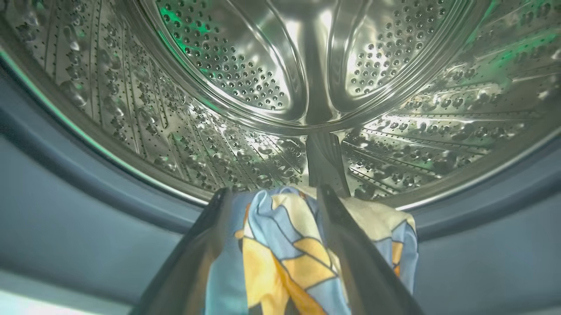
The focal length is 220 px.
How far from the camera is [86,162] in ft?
0.429

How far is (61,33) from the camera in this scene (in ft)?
0.640

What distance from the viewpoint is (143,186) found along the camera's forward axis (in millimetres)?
157

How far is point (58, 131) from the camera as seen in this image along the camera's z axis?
12.0cm

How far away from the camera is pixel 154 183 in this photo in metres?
0.166

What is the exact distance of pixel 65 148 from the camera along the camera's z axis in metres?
0.122

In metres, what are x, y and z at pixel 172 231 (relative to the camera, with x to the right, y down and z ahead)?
(-0.077, 0.055, 0.152)

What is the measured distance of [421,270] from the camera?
5.23 inches

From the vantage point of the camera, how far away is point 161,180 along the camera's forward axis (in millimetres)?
173

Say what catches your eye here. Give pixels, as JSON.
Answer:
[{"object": "perforated steel drum", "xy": [246, 56]}, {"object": "grey gasket", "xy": [66, 209]}]

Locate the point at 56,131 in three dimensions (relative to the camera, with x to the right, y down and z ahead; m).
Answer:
(-0.130, -0.013, 0.119)
